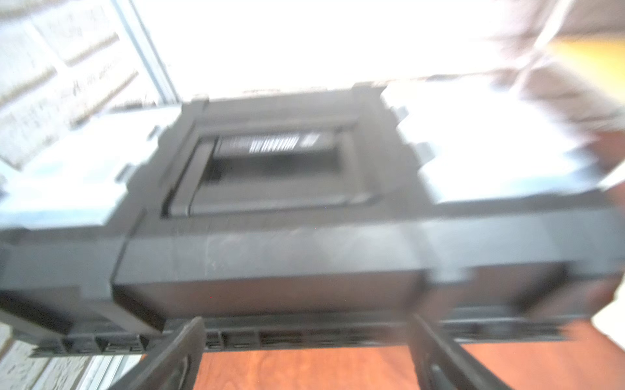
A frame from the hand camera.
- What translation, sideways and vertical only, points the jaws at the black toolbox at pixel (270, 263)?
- 0.8 in to the left, 0.3 in up
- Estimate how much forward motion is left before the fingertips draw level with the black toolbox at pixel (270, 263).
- 1.0 in
